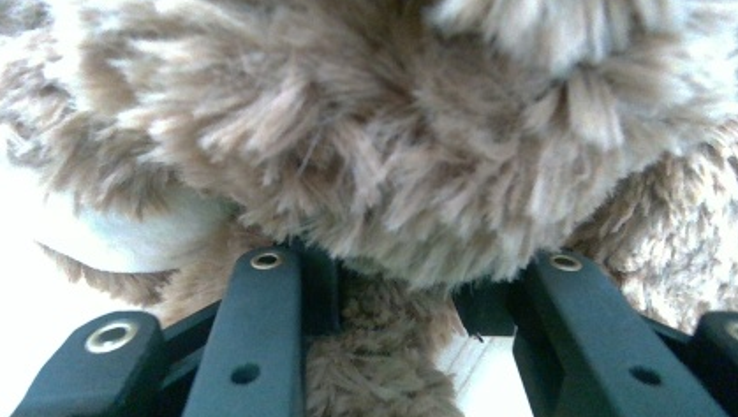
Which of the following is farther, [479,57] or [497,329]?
[497,329]

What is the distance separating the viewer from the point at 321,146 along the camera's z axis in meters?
0.07

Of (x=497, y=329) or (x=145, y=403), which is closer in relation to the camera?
(x=145, y=403)

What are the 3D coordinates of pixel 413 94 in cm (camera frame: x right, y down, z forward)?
(0.7, -1.8, 6.2)

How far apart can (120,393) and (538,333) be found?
0.07 meters

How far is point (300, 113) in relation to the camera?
6.3cm

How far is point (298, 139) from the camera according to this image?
0.06 metres

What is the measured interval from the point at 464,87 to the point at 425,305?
55 millimetres

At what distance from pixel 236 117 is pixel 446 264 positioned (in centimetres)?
4.6

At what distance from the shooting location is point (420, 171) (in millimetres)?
64

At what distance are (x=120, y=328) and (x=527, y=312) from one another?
75 millimetres

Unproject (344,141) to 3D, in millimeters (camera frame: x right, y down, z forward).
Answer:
(-4, -11, 64)

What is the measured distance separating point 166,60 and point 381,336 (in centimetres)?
7.2

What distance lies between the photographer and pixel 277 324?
0.198 feet

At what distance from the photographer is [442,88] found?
6.1cm

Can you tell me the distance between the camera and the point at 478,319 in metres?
0.09

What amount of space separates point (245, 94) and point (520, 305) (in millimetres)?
69

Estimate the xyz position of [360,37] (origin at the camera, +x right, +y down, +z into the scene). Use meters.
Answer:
(-0.001, -0.027, 0.060)

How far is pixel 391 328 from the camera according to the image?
9.2 centimetres

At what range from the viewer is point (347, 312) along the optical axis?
91 millimetres

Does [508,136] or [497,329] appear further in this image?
[497,329]
